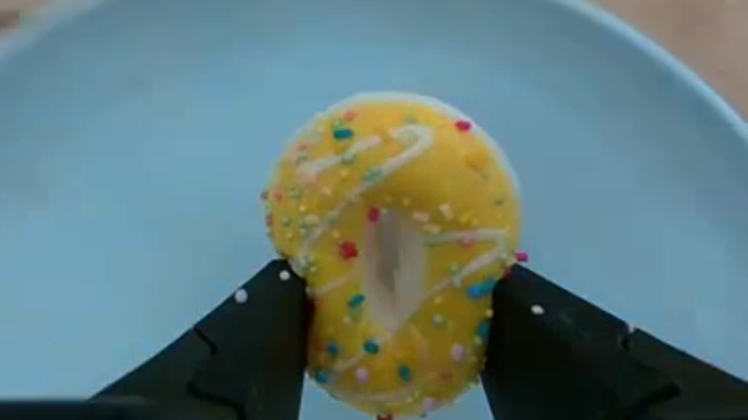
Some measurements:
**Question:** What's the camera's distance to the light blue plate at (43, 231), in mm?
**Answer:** I'd estimate 112 mm.

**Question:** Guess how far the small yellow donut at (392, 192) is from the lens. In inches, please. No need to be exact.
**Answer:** Looks like 3 in.

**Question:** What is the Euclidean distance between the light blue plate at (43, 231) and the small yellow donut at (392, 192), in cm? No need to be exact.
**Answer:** My estimate is 7 cm.

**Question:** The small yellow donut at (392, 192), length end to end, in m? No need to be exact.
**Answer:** Best guess, 0.05 m.

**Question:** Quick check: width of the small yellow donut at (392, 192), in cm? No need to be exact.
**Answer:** About 3 cm, judging by the image.

